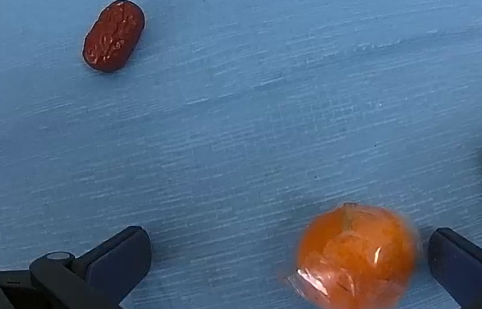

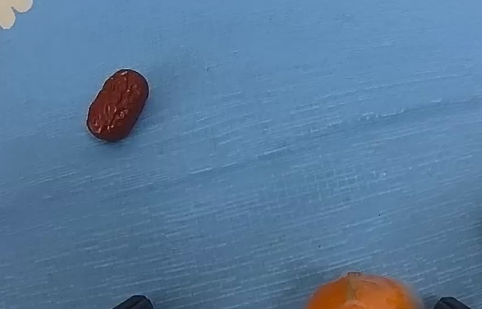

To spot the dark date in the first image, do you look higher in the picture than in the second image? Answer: Yes
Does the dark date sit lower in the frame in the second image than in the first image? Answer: Yes
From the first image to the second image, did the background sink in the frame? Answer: Yes
